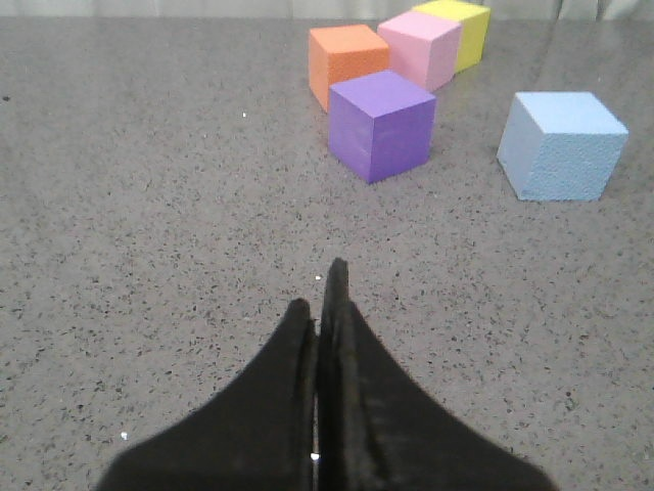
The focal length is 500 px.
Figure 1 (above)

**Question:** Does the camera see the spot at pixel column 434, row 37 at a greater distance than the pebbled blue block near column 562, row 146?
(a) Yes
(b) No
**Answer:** (a) Yes

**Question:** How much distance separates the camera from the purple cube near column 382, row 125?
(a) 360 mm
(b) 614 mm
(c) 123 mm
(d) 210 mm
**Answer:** (a) 360 mm

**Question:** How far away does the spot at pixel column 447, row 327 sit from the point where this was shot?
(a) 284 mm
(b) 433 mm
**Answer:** (a) 284 mm

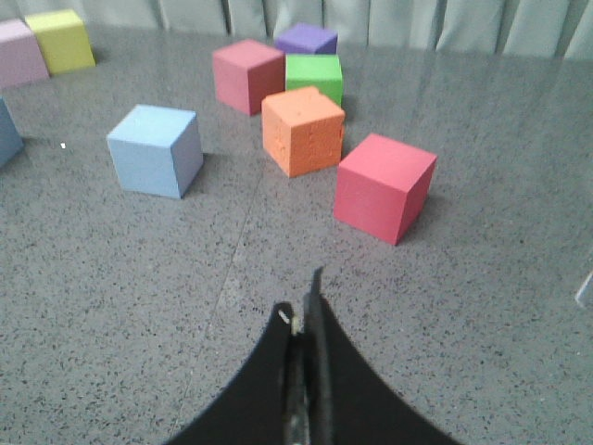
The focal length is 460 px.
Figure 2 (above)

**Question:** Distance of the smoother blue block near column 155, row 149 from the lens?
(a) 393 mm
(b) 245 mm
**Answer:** (a) 393 mm

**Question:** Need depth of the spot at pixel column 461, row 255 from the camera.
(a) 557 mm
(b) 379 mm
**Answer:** (b) 379 mm

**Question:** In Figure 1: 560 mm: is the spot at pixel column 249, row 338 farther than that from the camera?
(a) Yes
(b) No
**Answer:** (b) No

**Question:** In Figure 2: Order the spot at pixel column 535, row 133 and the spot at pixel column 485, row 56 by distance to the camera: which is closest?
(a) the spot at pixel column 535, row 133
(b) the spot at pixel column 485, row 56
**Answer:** (a) the spot at pixel column 535, row 133

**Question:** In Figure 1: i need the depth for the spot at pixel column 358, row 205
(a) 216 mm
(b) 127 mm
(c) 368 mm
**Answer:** (c) 368 mm

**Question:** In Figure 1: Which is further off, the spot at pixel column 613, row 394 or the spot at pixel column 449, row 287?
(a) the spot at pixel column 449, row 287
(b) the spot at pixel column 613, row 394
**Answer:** (a) the spot at pixel column 449, row 287

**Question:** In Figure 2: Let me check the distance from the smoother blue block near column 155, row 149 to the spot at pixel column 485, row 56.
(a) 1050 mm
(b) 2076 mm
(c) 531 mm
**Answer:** (c) 531 mm

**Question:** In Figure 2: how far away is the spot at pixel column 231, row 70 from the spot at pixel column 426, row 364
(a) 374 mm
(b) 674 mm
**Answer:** (a) 374 mm

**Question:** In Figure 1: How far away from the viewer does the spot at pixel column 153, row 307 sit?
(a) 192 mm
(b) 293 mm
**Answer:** (b) 293 mm

